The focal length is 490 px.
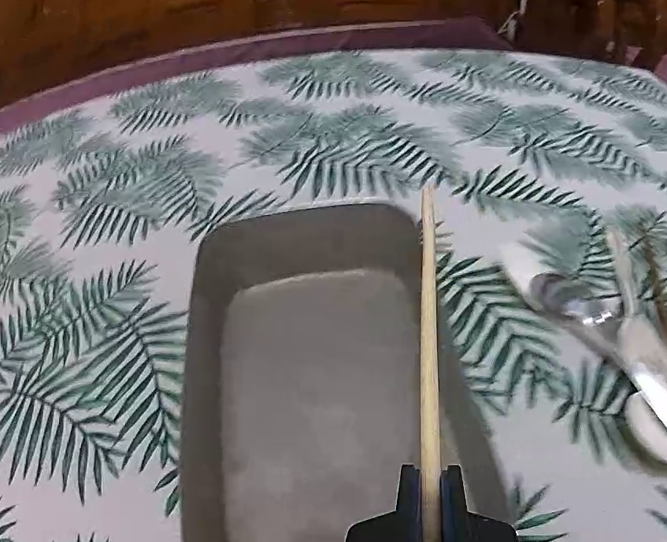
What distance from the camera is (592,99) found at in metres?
0.537

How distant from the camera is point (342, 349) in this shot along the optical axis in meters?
0.270

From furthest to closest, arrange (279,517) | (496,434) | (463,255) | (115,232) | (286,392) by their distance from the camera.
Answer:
(115,232), (463,255), (286,392), (496,434), (279,517)

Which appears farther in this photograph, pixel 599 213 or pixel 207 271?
pixel 599 213

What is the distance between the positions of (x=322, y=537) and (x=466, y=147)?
1.181ft

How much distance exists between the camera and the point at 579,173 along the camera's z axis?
1.310ft

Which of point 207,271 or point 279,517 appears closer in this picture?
point 279,517

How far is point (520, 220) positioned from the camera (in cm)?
35.0

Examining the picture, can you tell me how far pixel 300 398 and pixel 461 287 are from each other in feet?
0.412

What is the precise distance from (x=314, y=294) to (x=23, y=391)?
0.700 feet

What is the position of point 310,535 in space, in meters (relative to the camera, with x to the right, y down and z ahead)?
(-0.014, 0.117, 0.196)

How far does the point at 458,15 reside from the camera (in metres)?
1.165

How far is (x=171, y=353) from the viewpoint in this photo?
28.4 cm

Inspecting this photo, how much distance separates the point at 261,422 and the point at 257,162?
0.266m

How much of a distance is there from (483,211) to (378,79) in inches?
11.60

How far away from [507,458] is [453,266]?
0.459 ft

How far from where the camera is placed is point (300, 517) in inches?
7.98

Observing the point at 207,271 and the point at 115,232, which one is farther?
the point at 115,232

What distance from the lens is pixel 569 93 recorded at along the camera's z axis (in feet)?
1.801

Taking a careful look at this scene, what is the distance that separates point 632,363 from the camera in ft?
0.783

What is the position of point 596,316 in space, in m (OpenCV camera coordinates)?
(0.166, 0.025, 0.274)

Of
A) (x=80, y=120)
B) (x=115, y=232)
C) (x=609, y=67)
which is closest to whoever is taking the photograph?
(x=115, y=232)

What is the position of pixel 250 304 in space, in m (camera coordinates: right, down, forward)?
(-0.053, 0.020, 0.302)
